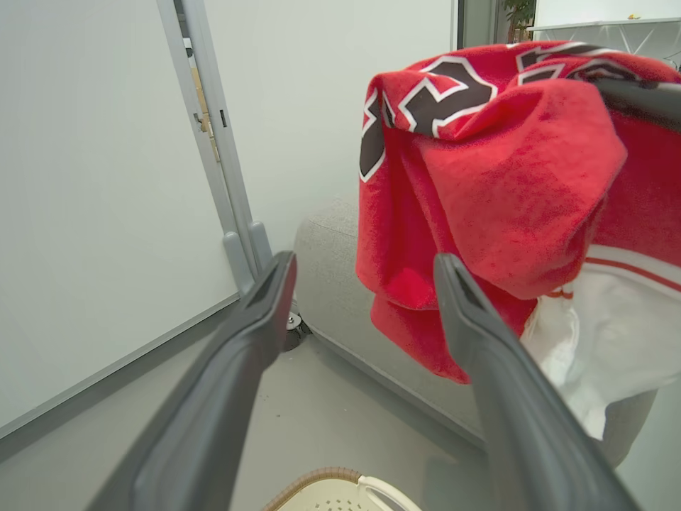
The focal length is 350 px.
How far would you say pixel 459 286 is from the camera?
3.57 inches

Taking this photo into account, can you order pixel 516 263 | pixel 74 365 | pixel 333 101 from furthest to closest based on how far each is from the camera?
pixel 333 101, pixel 74 365, pixel 516 263

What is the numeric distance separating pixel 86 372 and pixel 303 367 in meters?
0.42

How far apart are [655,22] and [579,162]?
3945 millimetres

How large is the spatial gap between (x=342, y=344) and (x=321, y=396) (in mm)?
138

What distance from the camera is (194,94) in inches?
26.55

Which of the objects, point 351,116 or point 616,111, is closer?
point 616,111

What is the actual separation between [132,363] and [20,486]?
27.9 cm

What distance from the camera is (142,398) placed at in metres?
0.72

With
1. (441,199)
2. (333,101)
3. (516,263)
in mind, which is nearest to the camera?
(516,263)

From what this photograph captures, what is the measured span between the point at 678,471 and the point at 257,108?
1.01 meters

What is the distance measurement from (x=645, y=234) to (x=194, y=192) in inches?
28.90

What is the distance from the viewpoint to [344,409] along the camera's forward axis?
2.125ft

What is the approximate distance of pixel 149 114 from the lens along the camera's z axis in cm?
62.8

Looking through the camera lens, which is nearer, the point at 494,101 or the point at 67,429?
the point at 494,101

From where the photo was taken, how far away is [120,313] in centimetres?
68.9

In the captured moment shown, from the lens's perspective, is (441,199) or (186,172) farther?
(186,172)

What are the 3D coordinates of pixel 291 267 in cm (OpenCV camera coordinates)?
(-1.3, 0.3, 9.5)

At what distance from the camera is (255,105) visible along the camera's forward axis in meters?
0.77

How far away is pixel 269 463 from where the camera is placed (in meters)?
0.57

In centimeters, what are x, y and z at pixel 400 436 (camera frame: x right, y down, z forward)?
(10.3, 30.7, 59.3)

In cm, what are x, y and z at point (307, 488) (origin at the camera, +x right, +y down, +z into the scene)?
(-3.8, 27.0, 40.5)

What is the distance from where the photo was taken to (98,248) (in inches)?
24.82
